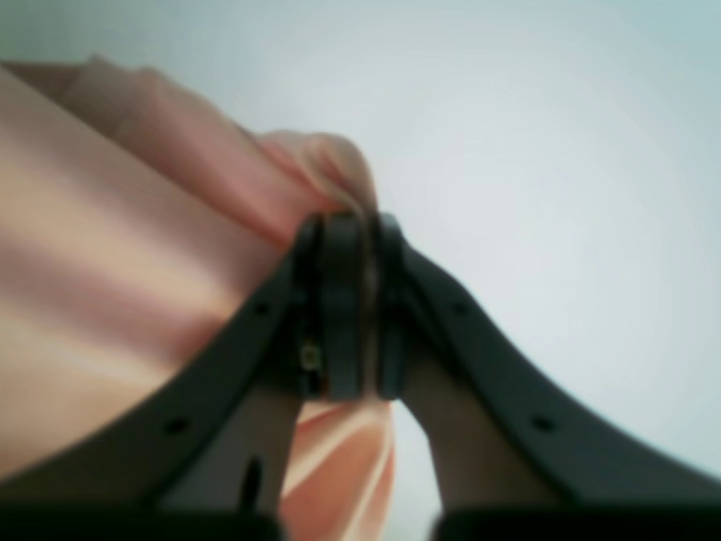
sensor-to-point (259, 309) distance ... 87 mm.
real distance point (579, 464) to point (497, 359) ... 21 mm.
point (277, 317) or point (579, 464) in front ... Point (579, 464).
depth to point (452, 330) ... 78 mm.
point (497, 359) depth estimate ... 71 mm.
